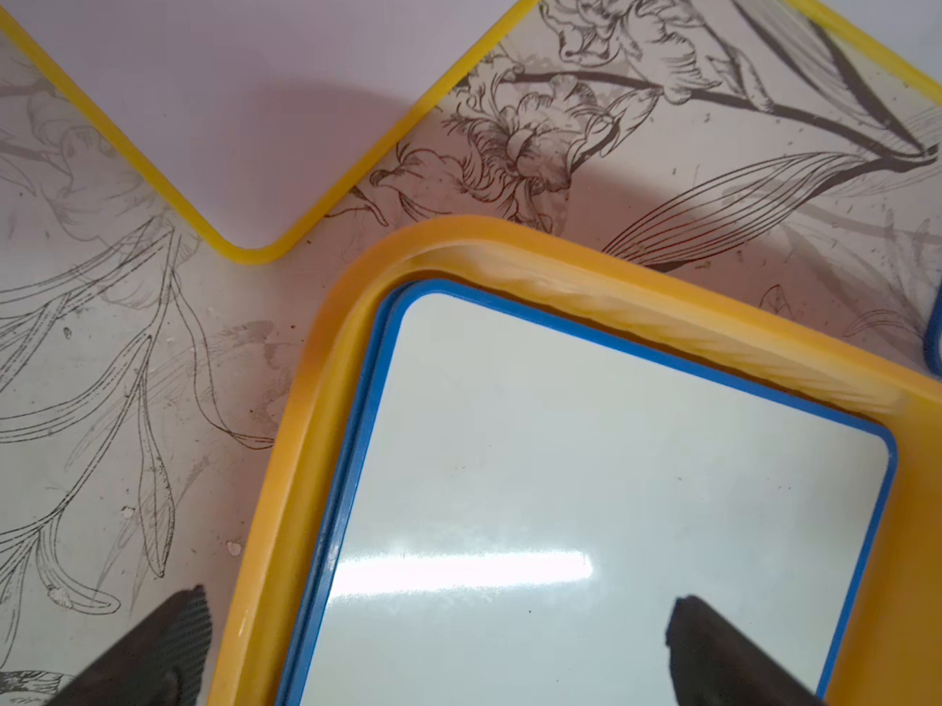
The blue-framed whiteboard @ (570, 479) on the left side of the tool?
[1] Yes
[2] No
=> [2] No
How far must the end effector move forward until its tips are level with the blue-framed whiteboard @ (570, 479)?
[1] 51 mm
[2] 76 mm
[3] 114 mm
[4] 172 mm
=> [3] 114 mm
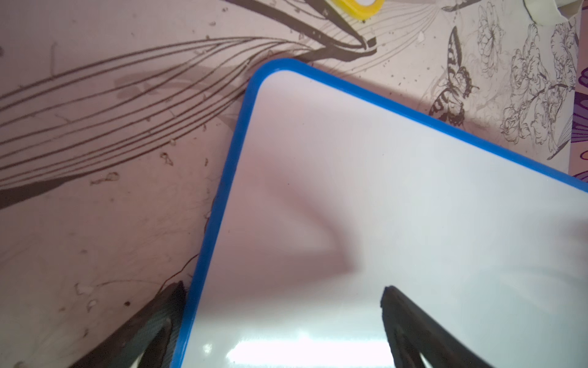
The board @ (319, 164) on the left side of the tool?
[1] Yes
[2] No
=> [2] No
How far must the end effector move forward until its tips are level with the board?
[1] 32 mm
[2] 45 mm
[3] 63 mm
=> [2] 45 mm
